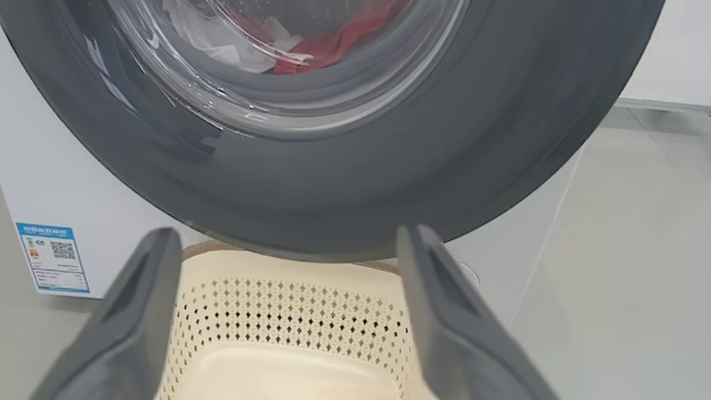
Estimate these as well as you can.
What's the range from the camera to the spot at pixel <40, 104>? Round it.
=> 49 cm.
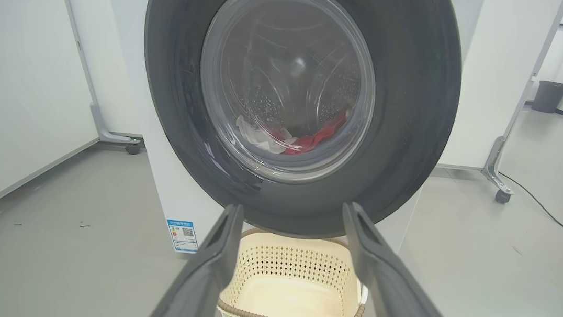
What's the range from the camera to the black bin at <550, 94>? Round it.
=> 248 cm.
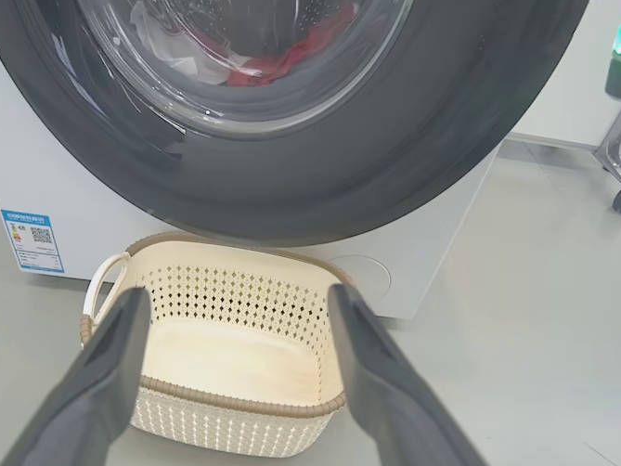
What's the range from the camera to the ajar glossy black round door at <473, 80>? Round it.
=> 41 cm.
